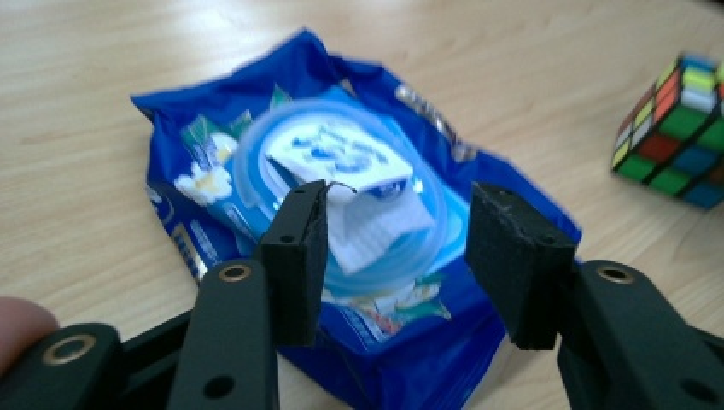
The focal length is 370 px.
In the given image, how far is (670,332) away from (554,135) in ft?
0.740

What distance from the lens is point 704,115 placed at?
0.187m

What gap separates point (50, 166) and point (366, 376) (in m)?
0.200

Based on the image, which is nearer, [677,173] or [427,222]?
[427,222]

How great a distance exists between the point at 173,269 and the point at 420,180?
4.73 inches

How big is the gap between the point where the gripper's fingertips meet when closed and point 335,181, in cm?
4.5

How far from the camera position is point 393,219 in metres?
0.151

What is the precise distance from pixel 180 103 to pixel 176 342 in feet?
0.527

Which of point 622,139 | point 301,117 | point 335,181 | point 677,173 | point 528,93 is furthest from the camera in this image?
point 528,93

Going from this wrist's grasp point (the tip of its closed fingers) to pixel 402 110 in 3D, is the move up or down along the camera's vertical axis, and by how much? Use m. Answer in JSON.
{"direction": "up", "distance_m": 0.052}

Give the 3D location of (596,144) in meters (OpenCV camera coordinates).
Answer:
(0.159, -0.041, 0.250)

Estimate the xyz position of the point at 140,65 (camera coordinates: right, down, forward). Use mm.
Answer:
(-155, -98, 258)

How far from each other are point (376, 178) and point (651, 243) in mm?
164

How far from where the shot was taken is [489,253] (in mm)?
92

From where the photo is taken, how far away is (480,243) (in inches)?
3.83

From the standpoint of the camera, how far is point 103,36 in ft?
0.900

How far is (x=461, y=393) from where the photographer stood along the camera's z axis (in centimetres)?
13.8

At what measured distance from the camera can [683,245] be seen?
20.3 cm

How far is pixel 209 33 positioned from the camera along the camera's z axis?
0.290 meters

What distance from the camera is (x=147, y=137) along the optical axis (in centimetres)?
21.7

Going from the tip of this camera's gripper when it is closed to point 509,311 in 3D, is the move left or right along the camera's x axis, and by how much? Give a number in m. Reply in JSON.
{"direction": "right", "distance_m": 0.022}

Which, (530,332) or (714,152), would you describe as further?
(714,152)

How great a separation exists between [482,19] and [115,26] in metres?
0.311

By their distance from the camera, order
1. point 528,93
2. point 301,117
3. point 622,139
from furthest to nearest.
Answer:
1. point 528,93
2. point 622,139
3. point 301,117

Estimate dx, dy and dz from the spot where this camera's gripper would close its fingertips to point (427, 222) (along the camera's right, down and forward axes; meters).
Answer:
(0.018, 0.006, 0.043)

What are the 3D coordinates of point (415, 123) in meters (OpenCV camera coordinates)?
(0.028, -0.042, 0.191)

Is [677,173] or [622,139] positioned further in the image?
[622,139]
